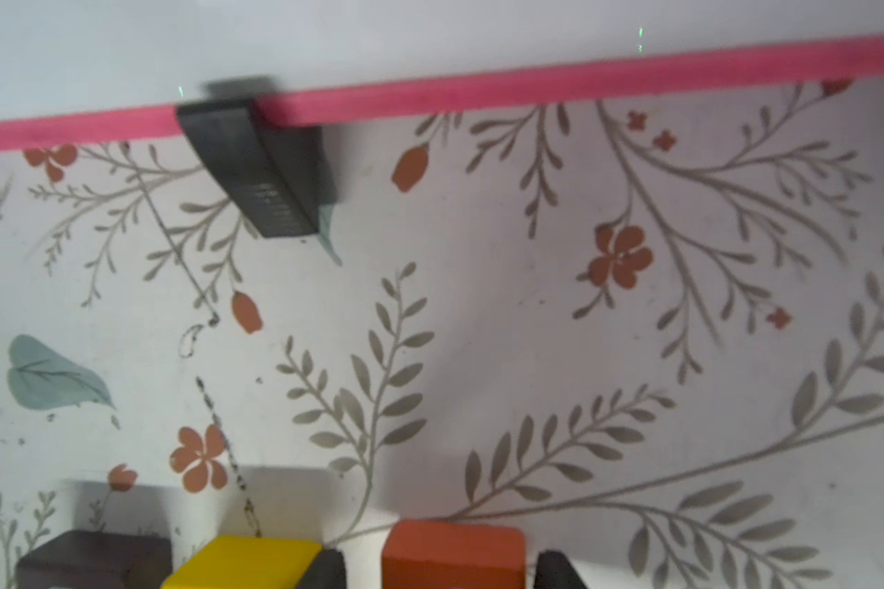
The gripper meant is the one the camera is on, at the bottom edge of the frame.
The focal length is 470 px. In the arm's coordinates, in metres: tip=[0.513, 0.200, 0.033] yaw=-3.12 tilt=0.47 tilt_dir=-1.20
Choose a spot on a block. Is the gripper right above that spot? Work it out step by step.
Block: pixel (452, 571)
Where the gripper would land: (442, 584)
Error right in the picture: about 0.002 m
Error up in the picture: about 0.003 m
Picture right, in the arm's axes = (cos(yaw), sin(yaw)) = (cos(-3.12), sin(-3.12)) = (-1.000, -0.022)
Picture up, in the arm's axes = (-sin(yaw), cos(yaw)) = (0.022, -1.000)
Move = error right * picture right + error up * picture up = 0.002 * (-1.000, -0.022) + 0.003 * (0.022, -1.000) = (-0.002, -0.003) m
New position = tip + move = (0.513, 0.200) + (-0.002, -0.003) = (0.511, 0.197) m
Length of the move = sqrt((-0.002)^2 + (-0.003)^2) = 0.004 m
Lined up (within 0.02 m)? 0.004 < 0.02, so yes
